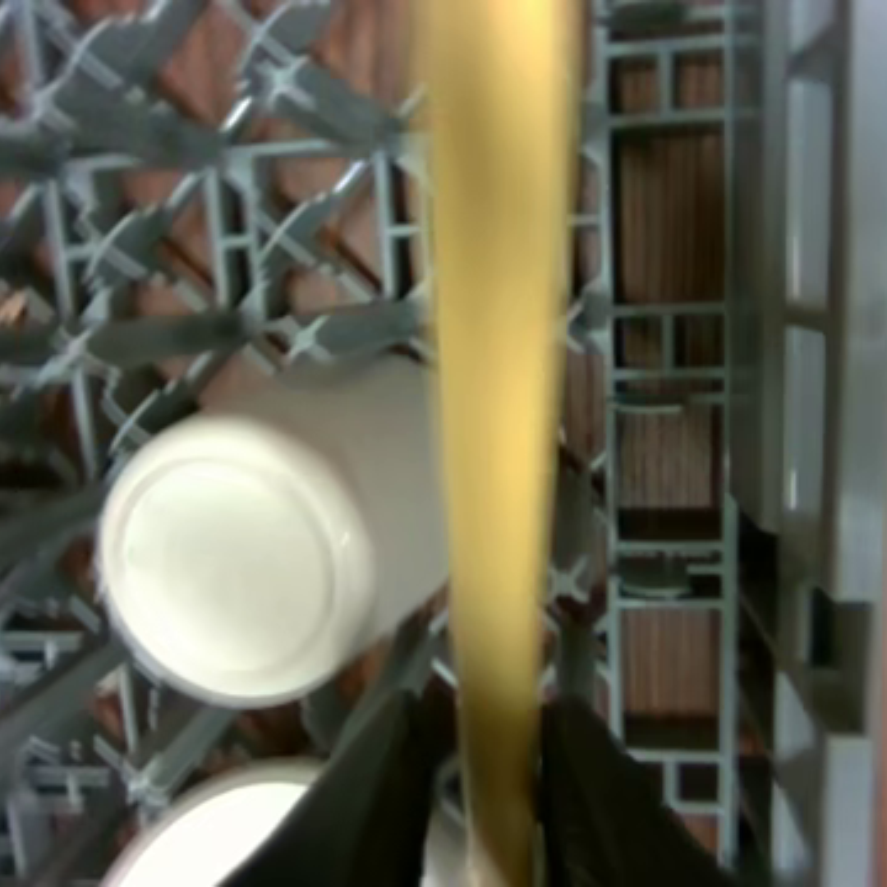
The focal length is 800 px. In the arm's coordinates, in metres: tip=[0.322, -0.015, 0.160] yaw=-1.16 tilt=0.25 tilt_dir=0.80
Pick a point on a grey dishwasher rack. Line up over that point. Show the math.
Grey dishwasher rack: at (688, 272)
Going straight down, the gripper lands at: (479, 733)
Gap right in the image ≈ 0.045 m
Gap up in the image ≈ 0.054 m
Image right, in the arm's axes = (cos(yaw), sin(yaw)) = (cos(-1.16), sin(-1.16)) = (0.399, -0.917)
Image up, in the arm's axes = (-sin(yaw), cos(yaw)) = (0.917, 0.399)
Move = gap right · image right + gap up · image up = 0.045 · (0.399, -0.917) + 0.054 · (0.917, 0.399) = (0.067, -0.020) m
Target = tip + move = (0.322, -0.015) + (0.067, -0.020) = (0.389, -0.035) m
Distance to move = √(0.067² + (-0.020)²) = 0.070 m
Lined up before the move (within 0.02 m)? 0.070 ≥ 0.02, so no
